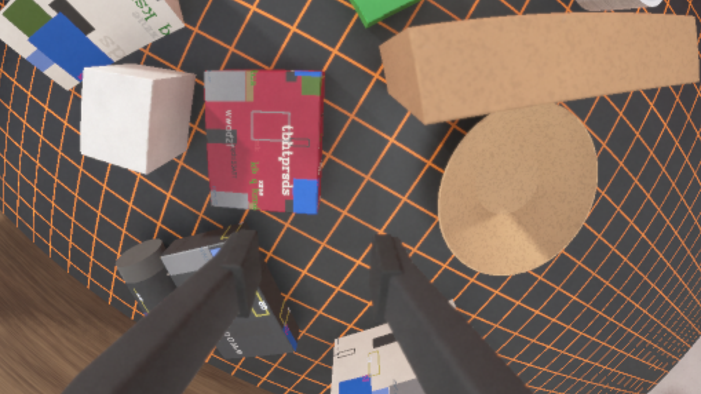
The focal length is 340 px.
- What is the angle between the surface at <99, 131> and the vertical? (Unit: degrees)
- 90°
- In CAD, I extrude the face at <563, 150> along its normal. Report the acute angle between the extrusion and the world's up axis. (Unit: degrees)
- 40°
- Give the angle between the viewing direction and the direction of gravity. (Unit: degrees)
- 23°
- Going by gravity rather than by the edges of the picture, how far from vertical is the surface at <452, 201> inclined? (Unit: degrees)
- 49°
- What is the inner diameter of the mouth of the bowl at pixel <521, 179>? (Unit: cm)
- 12.0 centimeters
